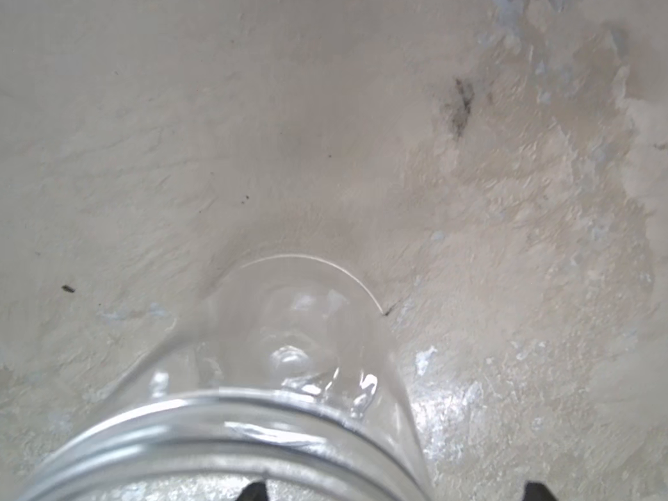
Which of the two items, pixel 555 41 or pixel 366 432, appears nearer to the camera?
pixel 555 41

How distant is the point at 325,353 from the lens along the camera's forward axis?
0.605ft

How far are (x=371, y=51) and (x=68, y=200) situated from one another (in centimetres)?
12.3

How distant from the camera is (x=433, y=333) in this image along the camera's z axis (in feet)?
0.601

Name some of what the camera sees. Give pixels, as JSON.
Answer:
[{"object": "empty clear jar", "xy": [295, 355]}]

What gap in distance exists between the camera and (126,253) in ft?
0.587

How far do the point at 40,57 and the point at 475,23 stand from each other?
6.08 inches

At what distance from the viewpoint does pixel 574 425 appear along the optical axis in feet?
0.627

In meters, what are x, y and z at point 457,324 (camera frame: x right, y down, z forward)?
(0.055, 0.030, 0.183)

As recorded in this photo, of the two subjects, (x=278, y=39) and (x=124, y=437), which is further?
(x=124, y=437)

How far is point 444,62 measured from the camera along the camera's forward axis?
164 millimetres

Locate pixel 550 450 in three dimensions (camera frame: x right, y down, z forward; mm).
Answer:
(106, 91, 194)

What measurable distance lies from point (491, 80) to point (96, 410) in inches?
7.93

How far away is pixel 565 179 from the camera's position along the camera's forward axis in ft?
0.559

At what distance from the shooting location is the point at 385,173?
0.172 meters

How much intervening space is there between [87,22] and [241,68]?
0.051m

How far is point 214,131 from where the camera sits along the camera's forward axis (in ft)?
0.560

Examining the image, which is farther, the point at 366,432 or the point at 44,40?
the point at 366,432
